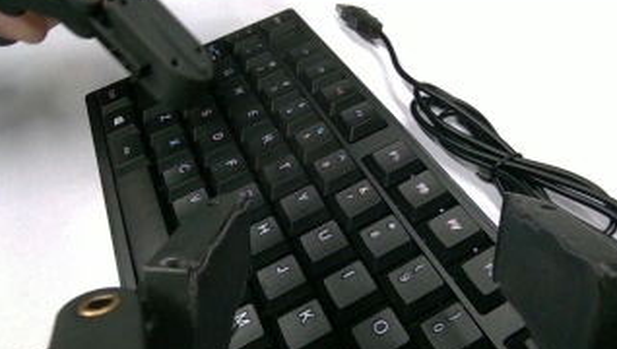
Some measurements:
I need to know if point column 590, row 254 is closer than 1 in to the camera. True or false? False.
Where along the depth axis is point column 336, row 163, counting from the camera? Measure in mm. Roughly 170 mm.
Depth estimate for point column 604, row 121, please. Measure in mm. That's 187 mm.
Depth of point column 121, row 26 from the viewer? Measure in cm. Depth: 16 cm.
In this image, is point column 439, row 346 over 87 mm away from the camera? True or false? True.
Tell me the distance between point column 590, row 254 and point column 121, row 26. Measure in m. Approximately 0.16 m.
